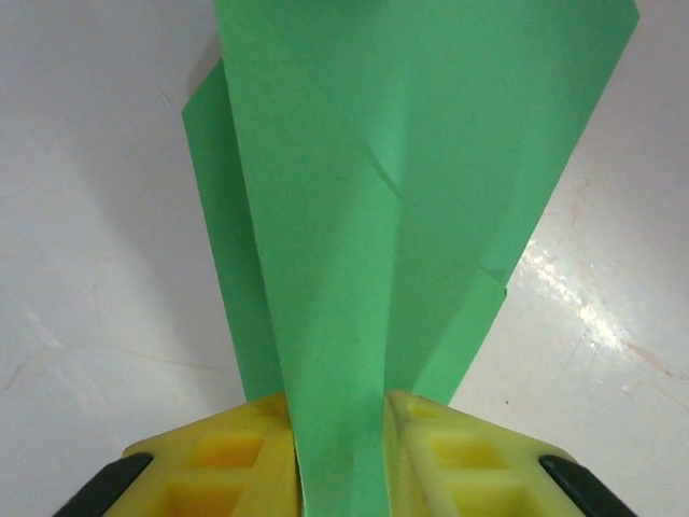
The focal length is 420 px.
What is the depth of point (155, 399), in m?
0.10
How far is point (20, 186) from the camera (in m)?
0.11
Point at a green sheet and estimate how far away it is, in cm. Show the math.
Location: (407, 131)
Edges: (185, 122), (508, 277)
Size in the image = sqrt((508 - 185)^2 + (277 - 122)^2) = 358 px
True size: about 9.6 cm
Depth = focal length * true size / size in the image = 420 * 9.6 / 358 = 11.3 cm
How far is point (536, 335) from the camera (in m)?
0.11
